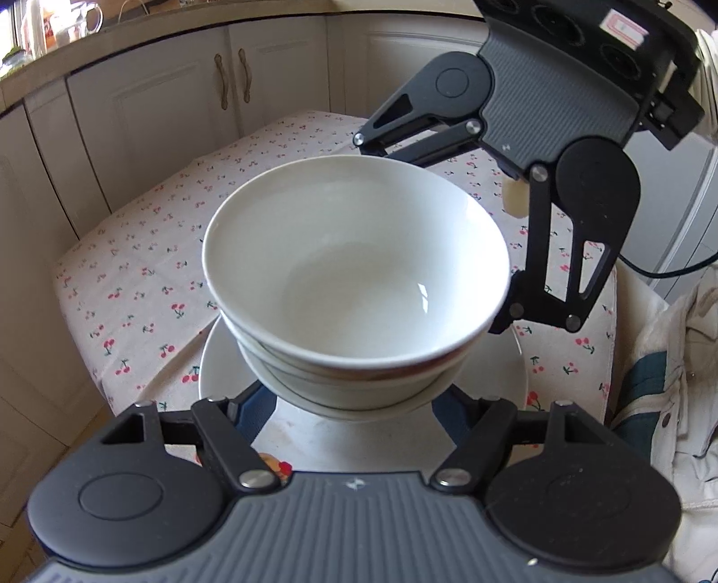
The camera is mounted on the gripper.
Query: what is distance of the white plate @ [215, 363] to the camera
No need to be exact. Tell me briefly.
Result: 176mm or so.
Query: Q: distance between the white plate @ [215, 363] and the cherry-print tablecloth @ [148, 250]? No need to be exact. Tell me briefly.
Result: Roughly 215mm.
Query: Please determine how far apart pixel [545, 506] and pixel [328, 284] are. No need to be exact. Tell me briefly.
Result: I get 123mm.
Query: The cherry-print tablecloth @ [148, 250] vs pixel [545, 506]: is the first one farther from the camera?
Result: yes
